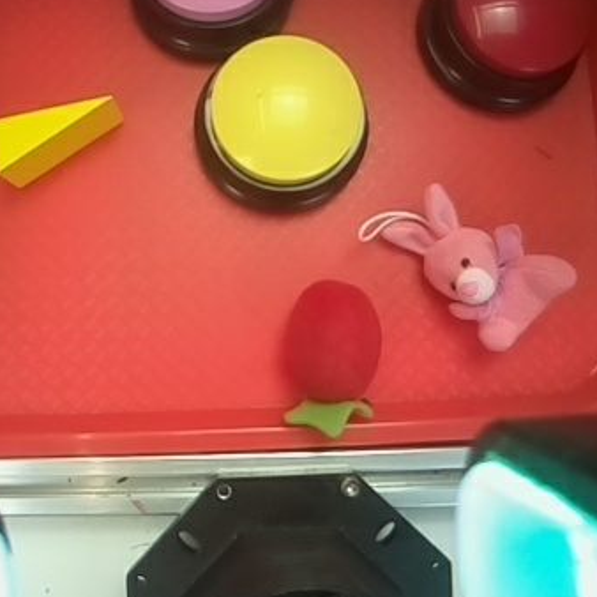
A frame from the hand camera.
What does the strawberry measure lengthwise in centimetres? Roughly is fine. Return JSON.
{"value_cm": 7}
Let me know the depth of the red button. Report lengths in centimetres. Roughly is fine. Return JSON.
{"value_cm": 27}
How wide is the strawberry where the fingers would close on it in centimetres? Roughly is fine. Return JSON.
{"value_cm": 4}
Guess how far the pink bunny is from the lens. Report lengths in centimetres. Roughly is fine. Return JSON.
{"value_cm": 26}
